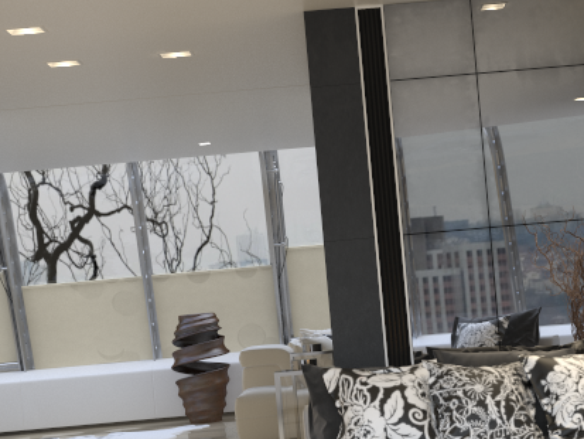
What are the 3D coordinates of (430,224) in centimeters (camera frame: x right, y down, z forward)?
(79, 3, 711)

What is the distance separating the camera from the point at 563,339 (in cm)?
705

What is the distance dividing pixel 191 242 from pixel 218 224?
1.29 ft

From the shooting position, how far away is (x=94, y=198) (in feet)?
48.7

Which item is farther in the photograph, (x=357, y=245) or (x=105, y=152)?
(x=105, y=152)

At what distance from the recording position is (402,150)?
7.15 meters

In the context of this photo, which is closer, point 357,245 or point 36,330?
point 357,245

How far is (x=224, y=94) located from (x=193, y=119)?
3.97ft

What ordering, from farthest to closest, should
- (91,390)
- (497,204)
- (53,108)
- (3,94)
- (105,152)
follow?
(91,390), (105,152), (53,108), (3,94), (497,204)

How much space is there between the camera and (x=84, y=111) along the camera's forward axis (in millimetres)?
10038

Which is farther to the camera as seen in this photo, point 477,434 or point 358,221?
point 358,221

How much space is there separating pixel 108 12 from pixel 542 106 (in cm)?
246

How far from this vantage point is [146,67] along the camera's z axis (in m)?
8.48

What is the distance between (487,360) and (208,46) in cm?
275

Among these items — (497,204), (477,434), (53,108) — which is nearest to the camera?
(477,434)

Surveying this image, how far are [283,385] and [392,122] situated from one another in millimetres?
1628

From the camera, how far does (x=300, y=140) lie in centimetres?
1292

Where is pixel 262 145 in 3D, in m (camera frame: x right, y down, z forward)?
(-0.30, -0.76, 13.01)

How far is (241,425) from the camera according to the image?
1122cm

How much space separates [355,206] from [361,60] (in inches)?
32.5

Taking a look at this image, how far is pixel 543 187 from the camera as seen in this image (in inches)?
280

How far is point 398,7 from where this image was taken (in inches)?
283

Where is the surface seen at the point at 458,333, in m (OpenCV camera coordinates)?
(0.95, 0.65, 7.07)
